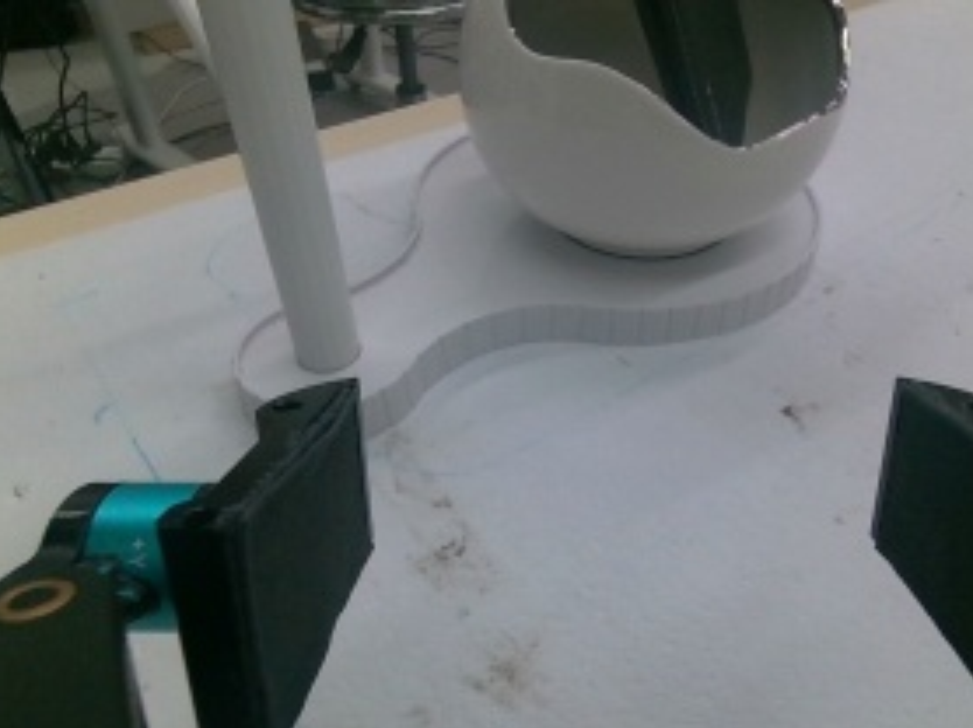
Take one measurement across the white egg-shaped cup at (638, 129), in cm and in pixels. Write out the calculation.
Physical size ~ 12.2 cm
Edge pixels: (470, 129), (838, 129)
Apparent size = 838 - 470 = 368 px
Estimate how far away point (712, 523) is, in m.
0.213
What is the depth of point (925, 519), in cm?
9.7
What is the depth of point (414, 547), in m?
0.205
